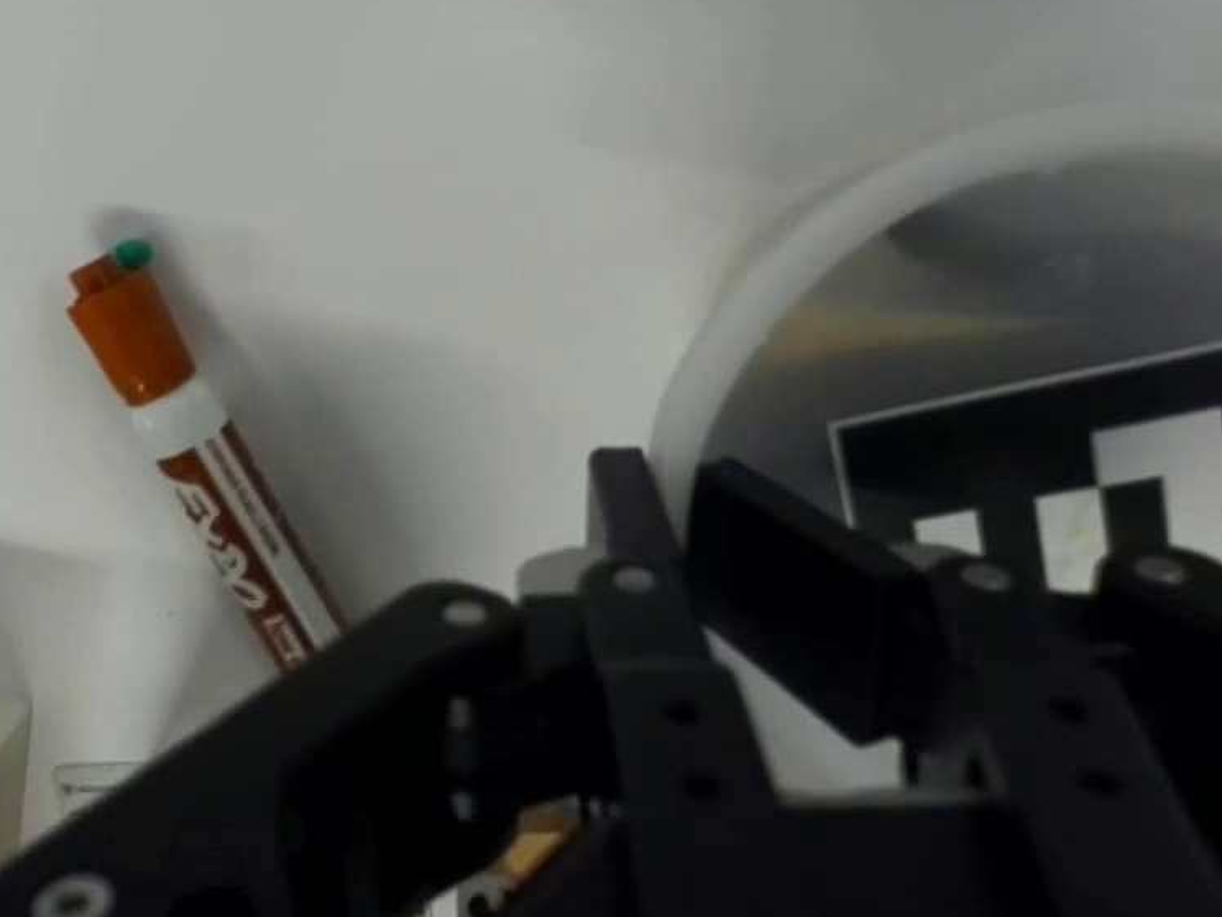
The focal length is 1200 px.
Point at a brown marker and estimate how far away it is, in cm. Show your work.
Pixel: (245, 538)
Edge pixels: (162, 477), (241, 436)
Size in pixels = sqrt((241 - 162)^2 + (477 - 436)^2) = 89 px
Actual size ≈ 1.7 cm
Depth = focal length * actual size / size in pixels = 1200 * 1.7 / 89 = 22.9 cm
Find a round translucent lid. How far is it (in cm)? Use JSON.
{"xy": [1170, 124], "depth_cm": 21.9}
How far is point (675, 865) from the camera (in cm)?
7.9
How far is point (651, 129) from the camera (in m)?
0.226
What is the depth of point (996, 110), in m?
0.221
